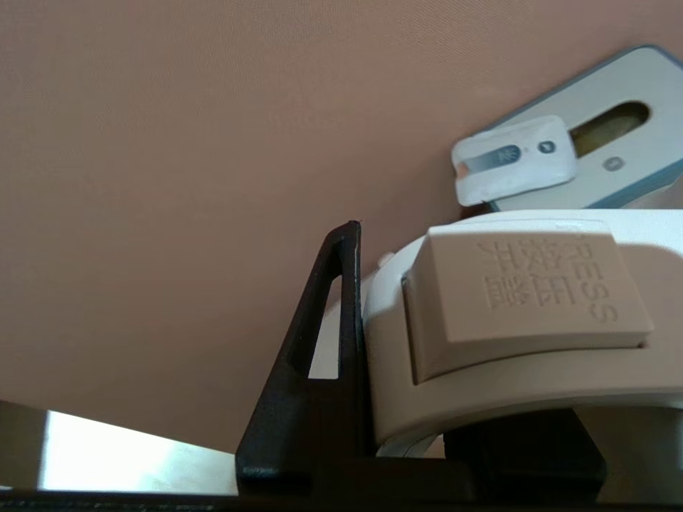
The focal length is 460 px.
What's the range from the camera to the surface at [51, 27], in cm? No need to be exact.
Estimated at 25 cm.
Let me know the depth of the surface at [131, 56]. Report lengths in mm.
That's 274 mm.
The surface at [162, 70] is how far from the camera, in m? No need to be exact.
The camera is 0.28 m from the surface at [162, 70].
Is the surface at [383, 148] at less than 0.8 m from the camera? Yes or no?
Yes
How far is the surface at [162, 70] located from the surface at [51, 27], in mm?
Just about 58 mm.
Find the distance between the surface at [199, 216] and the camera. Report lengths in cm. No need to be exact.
38 cm or so.
